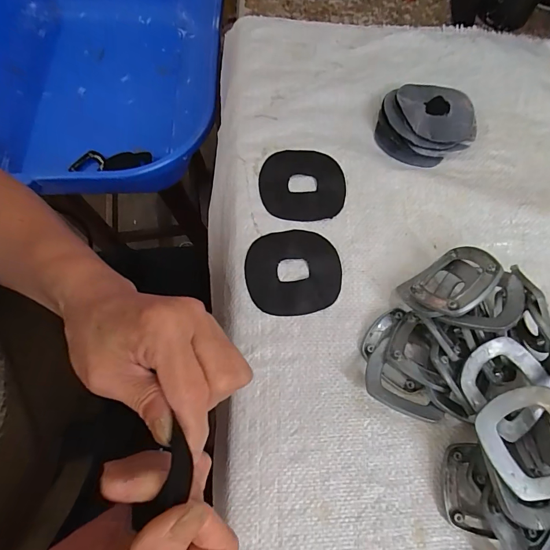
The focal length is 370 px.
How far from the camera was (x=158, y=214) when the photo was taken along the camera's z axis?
1175mm

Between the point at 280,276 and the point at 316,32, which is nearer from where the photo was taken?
the point at 280,276

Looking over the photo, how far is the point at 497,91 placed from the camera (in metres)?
0.394

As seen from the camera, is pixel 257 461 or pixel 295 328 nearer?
pixel 257 461

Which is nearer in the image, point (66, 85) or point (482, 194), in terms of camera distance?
point (482, 194)

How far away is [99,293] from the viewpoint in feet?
0.715

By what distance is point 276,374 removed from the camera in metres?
0.288

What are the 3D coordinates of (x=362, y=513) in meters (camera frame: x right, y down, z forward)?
(0.063, 0.166, 0.256)

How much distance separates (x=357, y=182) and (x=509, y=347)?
196mm

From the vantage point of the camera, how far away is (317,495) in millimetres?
260

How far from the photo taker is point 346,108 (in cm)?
38.7

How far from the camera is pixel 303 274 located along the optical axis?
31.7 cm

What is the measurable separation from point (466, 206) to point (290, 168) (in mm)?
173

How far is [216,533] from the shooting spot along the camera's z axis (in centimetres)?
18.6

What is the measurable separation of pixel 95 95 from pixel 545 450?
0.852 m

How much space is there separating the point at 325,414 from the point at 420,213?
0.663 feet

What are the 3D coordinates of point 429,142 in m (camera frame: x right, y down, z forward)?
(0.155, -0.132, 0.351)

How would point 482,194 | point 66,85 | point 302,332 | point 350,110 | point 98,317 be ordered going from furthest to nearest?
point 66,85 → point 350,110 → point 482,194 → point 302,332 → point 98,317

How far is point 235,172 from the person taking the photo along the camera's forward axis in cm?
35.9

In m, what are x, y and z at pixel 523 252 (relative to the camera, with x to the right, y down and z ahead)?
(0.233, -0.022, 0.327)

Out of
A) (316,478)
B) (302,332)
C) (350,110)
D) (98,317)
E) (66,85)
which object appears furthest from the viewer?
(66,85)

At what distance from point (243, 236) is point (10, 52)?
73.8 cm

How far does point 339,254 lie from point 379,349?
90 mm
